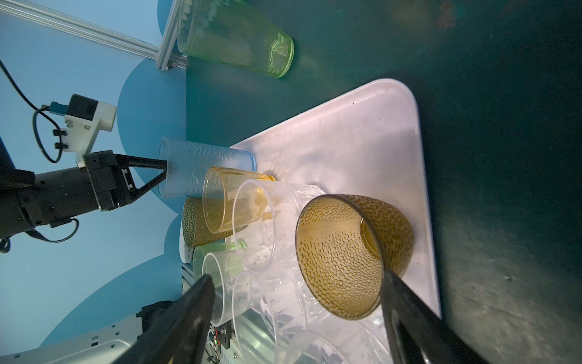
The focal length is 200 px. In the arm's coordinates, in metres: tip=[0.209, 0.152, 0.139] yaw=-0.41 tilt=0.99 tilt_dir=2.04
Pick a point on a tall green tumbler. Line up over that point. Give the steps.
Tall green tumbler: pixel (225, 33)
Where the gripper would land: (404, 238)
Offset right in the picture ≈ -0.140 m
Offset up in the picture ≈ 0.206 m
Picture right, in the arm's axes = (cos(yaw), sin(yaw)) = (cos(-0.41), sin(-0.41)) = (0.917, -0.399)
Picture up, in the arm's axes = (-sin(yaw), cos(yaw)) = (0.399, 0.917)
Move = offset right · picture right + offset up · picture up = -0.140 · (0.917, -0.399) + 0.206 · (0.399, 0.917) = (-0.046, 0.245) m
Target = tip + move = (0.209, 0.152) + (-0.046, 0.245) = (0.163, 0.397) m
Length of the move = √((-0.046)² + 0.245²) = 0.249 m
Already lined up (within 0.02 m)? 0.249 ≥ 0.02, so no
